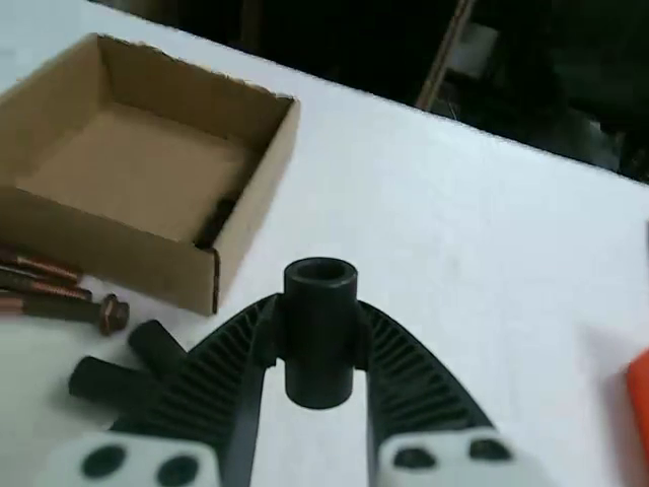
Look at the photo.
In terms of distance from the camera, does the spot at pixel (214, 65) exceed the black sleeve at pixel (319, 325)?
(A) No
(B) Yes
(B) Yes
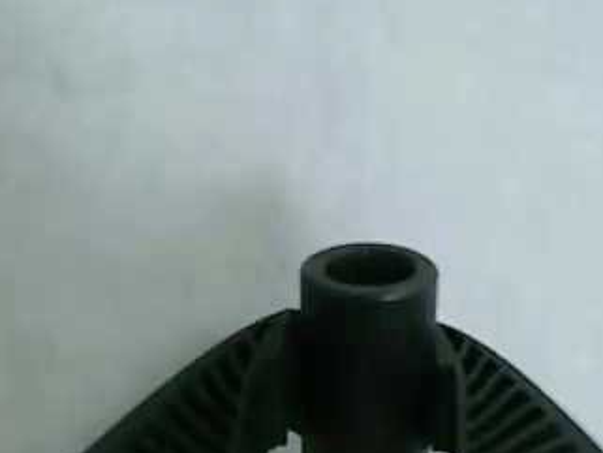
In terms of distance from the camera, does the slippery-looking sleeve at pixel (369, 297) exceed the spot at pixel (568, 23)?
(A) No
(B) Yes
(A) No
